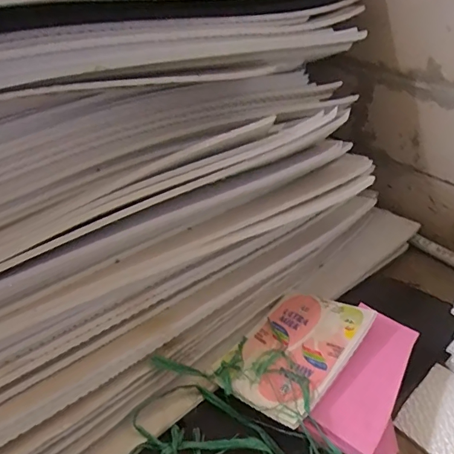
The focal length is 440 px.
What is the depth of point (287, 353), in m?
0.779
